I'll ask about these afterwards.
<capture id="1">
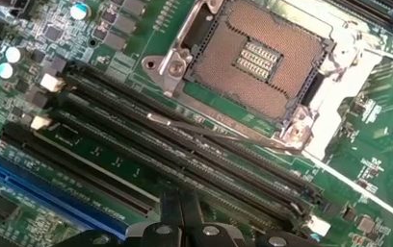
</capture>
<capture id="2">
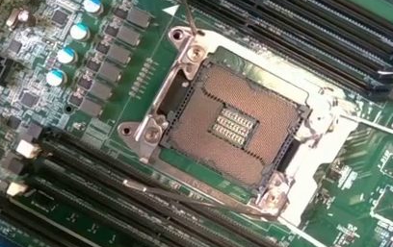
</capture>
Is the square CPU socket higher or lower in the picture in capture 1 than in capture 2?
Higher

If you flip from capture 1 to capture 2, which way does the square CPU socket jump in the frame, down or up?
Down

